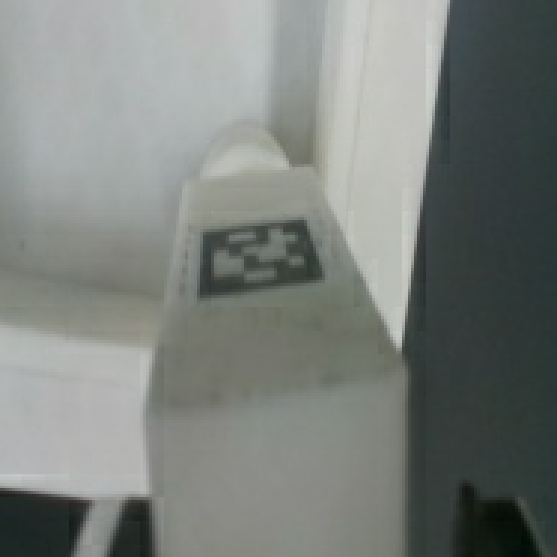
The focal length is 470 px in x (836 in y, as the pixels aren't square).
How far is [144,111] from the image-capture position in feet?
0.47

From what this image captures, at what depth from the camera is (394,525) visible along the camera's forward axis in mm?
62

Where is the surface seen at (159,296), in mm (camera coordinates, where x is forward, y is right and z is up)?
(149, -37, -3)

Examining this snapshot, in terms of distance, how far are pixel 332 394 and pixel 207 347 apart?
1.8cm

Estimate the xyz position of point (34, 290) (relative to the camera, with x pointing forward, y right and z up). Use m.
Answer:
(0.140, -0.071, -0.002)

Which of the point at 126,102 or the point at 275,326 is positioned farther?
the point at 126,102

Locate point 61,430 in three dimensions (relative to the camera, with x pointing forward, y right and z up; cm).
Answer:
(12.7, -5.8, -2.3)

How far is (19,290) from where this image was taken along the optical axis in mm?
138

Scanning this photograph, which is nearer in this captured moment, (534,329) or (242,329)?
(242,329)

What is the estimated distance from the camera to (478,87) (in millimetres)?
155

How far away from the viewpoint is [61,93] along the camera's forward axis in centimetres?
13.9

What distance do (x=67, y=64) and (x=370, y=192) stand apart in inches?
3.53

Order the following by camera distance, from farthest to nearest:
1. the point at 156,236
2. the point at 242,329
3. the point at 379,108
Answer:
the point at 156,236 > the point at 379,108 > the point at 242,329

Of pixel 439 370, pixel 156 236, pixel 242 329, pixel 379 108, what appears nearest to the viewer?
pixel 242 329

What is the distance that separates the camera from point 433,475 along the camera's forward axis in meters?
0.18

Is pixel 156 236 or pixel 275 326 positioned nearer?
pixel 275 326

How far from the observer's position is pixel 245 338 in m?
0.07

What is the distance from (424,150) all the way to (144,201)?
0.08 m

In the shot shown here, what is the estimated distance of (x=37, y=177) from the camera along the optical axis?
0.464 ft

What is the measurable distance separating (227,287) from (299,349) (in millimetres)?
17

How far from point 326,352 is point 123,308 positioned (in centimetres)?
9.4

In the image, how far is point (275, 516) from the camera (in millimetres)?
59
